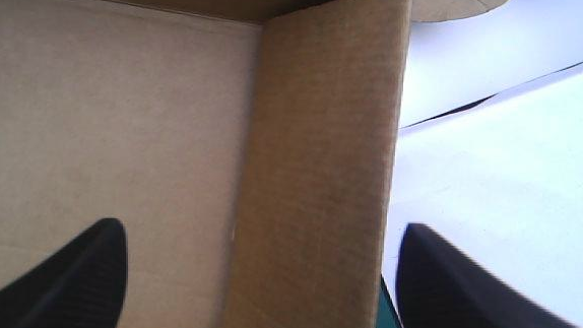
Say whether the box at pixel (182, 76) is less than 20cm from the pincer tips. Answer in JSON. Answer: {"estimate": true}
